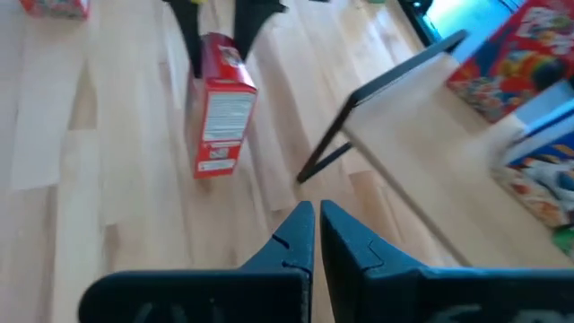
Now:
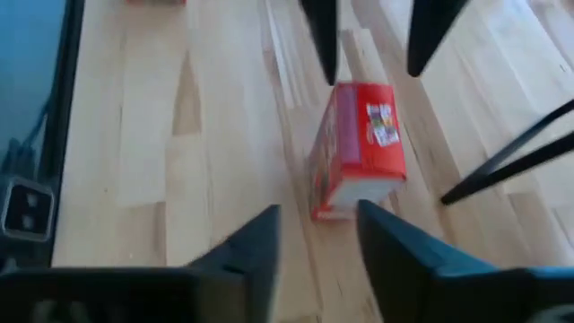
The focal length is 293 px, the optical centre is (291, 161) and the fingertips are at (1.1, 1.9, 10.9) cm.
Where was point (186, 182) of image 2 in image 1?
[79, 171]
